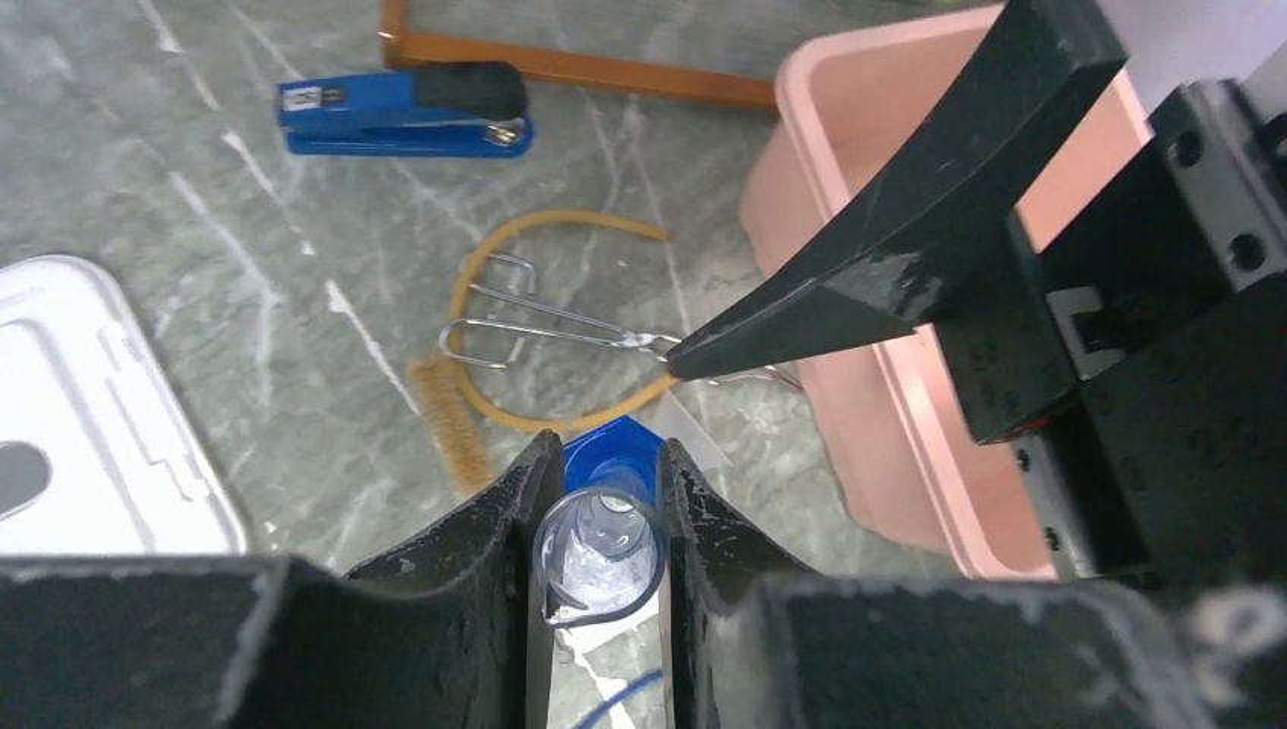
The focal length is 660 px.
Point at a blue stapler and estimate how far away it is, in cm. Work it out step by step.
Pixel: (440, 110)
Endpoints: (278, 110), (527, 110)
Size in the image = 527 − 278 = 249 px
True size ≈ 14.3 cm
Distance from the camera = focal length × true size ÷ size in the image = 660 × 14.3 ÷ 249 = 37.9 cm
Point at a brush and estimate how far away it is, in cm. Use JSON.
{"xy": [457, 439], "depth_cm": 39.5}
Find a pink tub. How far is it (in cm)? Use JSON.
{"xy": [935, 492], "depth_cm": 30.5}
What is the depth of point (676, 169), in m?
0.46
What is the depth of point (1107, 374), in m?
0.12
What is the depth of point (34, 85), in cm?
38.1
